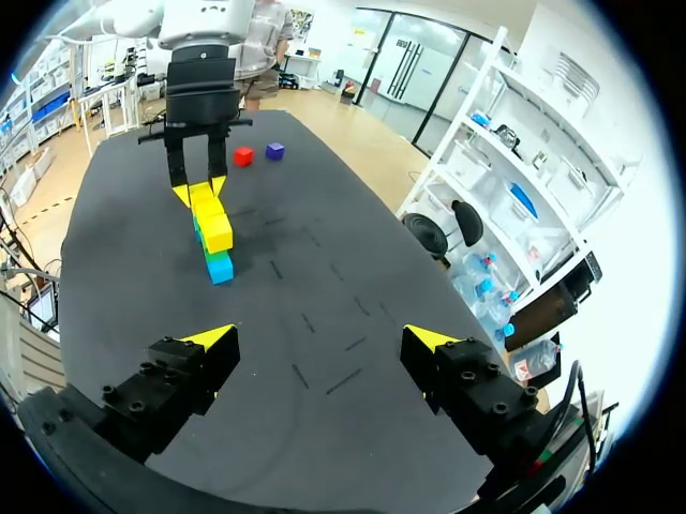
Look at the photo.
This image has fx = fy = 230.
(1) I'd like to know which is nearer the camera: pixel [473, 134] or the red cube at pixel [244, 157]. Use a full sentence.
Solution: For pixel [473, 134] versus the red cube at pixel [244, 157], closer to the camera is the red cube at pixel [244, 157].
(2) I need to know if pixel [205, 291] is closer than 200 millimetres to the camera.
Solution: no
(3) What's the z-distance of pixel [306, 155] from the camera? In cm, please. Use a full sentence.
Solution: Seen from the camera, pixel [306, 155] lies at a depth of 53 centimetres.
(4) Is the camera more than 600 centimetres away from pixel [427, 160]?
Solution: no
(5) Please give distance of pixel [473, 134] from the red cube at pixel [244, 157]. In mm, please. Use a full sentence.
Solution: The segment joining pixel [473, 134] and the red cube at pixel [244, 157] has a length of 1740 millimetres.
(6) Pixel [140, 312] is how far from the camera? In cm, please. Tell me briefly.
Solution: The z-distance from the camera to pixel [140, 312] is 21 centimetres.
